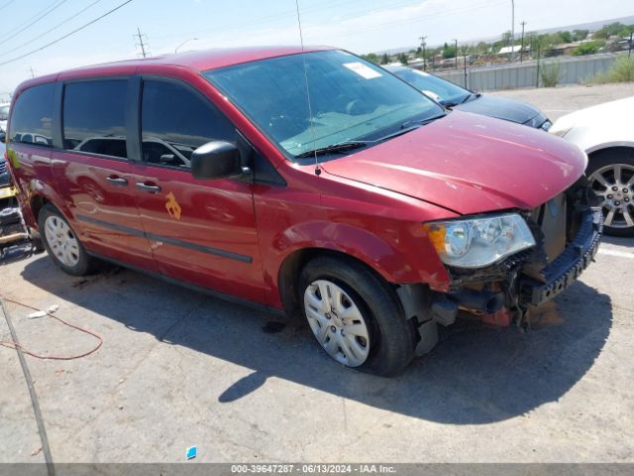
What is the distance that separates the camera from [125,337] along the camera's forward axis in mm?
4012

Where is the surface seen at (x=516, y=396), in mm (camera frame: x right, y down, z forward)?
(1037, 821, 2770)

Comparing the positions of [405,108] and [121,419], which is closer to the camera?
[121,419]

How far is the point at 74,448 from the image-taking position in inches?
115

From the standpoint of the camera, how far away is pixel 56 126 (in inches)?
182

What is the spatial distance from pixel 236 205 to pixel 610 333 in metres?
2.37

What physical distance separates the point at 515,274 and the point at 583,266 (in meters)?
0.64

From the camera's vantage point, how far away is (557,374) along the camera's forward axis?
2.89 m

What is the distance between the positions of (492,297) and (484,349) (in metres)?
0.73

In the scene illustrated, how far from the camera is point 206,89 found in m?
3.28

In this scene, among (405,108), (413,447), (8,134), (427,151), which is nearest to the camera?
(413,447)

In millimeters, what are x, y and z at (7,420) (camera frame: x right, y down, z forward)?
(-1883, 1112, 3242)

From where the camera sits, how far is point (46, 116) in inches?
188

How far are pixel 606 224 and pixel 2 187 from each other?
6.73 m

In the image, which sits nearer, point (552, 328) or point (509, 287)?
point (509, 287)

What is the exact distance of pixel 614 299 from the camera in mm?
3555

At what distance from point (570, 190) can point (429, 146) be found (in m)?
0.95

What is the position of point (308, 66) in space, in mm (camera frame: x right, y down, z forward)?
(-60, -1213, 3783)

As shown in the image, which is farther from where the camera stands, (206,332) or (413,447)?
(206,332)

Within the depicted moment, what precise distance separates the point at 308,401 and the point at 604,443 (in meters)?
1.46

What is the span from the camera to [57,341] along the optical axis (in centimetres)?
411

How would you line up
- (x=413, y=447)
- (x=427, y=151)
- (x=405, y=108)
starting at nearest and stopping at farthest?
(x=413, y=447)
(x=427, y=151)
(x=405, y=108)

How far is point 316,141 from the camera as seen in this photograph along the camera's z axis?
3168 millimetres
